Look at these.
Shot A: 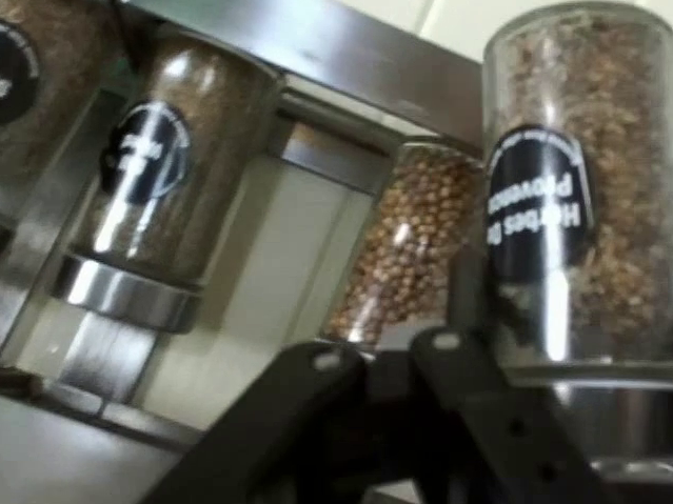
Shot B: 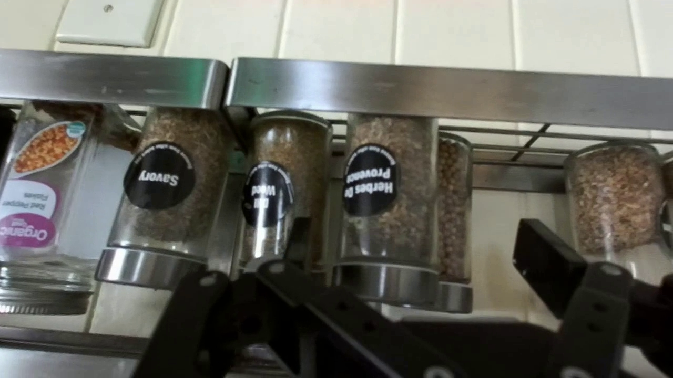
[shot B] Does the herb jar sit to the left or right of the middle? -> left
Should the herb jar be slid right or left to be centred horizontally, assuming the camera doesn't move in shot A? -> left
